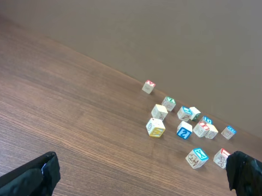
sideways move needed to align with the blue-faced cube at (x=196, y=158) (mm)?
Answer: 108mm to the right
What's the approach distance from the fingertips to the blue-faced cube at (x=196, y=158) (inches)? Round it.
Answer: 8in
